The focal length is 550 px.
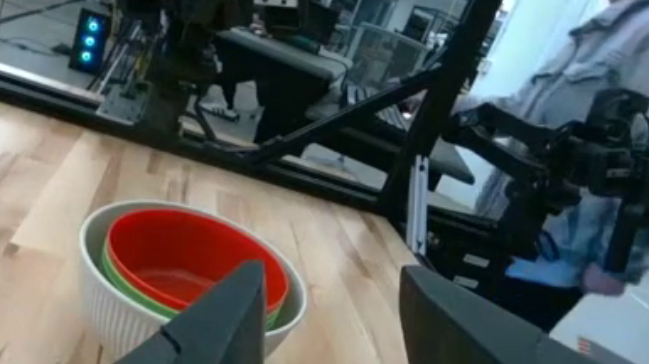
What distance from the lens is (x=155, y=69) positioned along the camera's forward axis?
685 mm

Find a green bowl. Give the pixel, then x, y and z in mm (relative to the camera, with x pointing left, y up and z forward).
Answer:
(127, 287), at (112, -60, 300)

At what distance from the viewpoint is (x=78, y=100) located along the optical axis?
0.733 metres

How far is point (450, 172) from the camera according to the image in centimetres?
106.6

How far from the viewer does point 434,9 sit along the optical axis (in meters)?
4.363

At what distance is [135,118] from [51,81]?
0.155m

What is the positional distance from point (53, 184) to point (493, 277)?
2.378 ft

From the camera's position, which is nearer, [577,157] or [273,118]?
[577,157]

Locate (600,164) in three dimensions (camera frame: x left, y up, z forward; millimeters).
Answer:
(-381, 24, 783)

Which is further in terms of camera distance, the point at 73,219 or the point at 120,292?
the point at 73,219

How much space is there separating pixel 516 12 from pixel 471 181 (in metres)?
3.066

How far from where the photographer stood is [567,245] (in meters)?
0.963

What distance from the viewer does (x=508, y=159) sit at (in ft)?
3.107

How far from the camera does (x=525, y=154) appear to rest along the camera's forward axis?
947 mm

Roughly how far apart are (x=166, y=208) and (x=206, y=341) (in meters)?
0.334

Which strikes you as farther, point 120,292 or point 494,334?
point 120,292

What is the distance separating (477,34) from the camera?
0.779 m

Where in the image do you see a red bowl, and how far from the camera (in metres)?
(191, 260), 0.399 metres

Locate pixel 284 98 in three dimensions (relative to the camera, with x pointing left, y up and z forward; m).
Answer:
(0.086, 0.173, 1.136)
